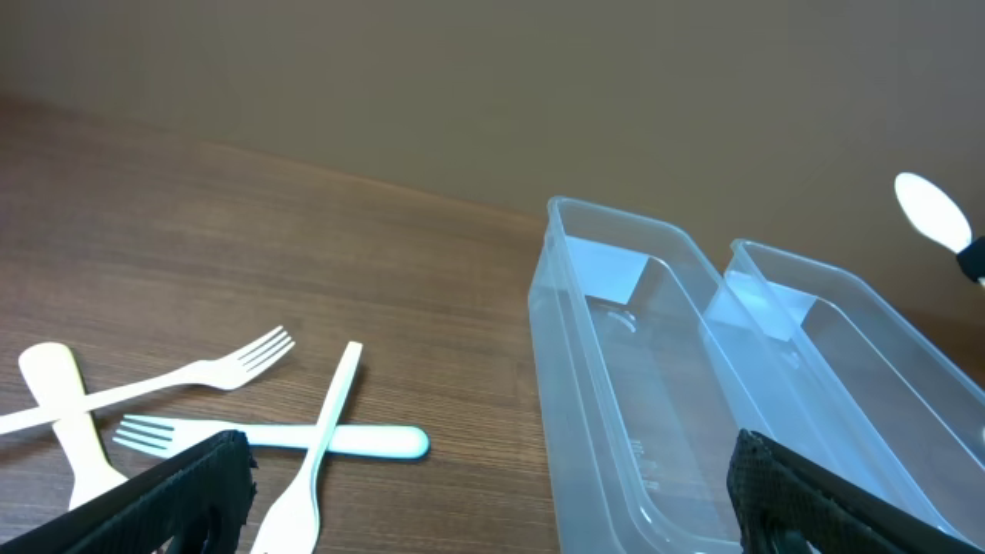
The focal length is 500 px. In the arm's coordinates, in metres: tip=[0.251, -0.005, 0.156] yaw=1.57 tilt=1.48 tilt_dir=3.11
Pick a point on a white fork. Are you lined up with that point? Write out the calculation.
White fork: pixel (223, 374)
Spot straight below the gripper: below the picture
Gap right in the picture ≈ -0.122 m
Gap up in the picture ≈ 0.161 m
Picture right, in the arm's axes = (cos(yaw), sin(yaw)) = (cos(1.57), sin(1.57)) = (0.001, 1.000)
Picture up, in the arm's axes = (-sin(yaw), cos(yaw)) = (-1.000, 0.001)
Move = gap right * picture right + gap up * picture up = -0.122 * (0.001, 1.000) + 0.161 * (-1.000, 0.001) = (-0.161, -0.122) m
Goal = tip + move = (0.251, -0.005) + (-0.161, -0.122) = (0.090, -0.127) m
Distance to move = sqrt((-0.161)^2 + (-0.122)^2) = 0.202 m
Lined up (within 0.02 m)? 0.202 >= 0.02, so no
